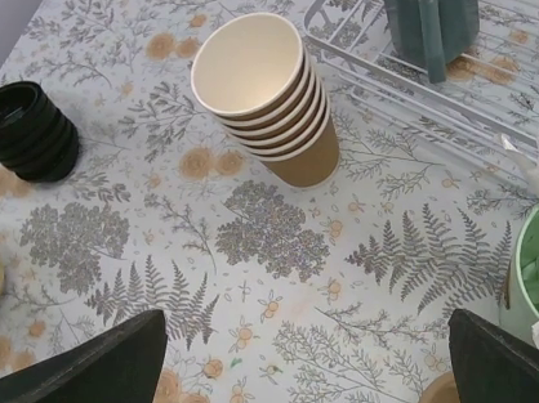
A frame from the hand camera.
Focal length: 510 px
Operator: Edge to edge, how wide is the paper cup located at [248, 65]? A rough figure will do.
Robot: 9 centimetres
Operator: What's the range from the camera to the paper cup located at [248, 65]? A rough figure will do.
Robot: 38 centimetres
